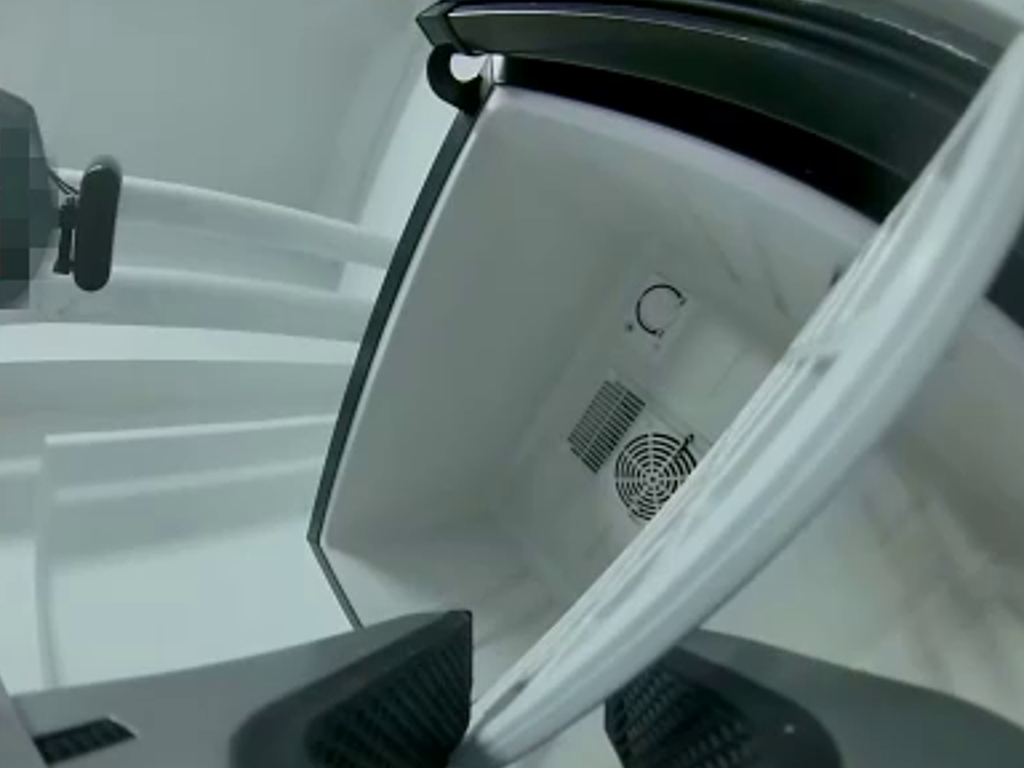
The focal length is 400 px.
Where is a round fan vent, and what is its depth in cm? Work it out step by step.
Location: (654, 462)
Edge pixels: (622, 499), (677, 437)
Apparent span = √((677 - 622)² + (499 - 437)²) = 83 px
True span ≈ 7.8 cm
Depth = focal length × true span / apparent span = 400 × 7.8 / 83 = 37.6 cm
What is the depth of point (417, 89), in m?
1.137
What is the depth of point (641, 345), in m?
0.358
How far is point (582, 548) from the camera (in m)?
0.409
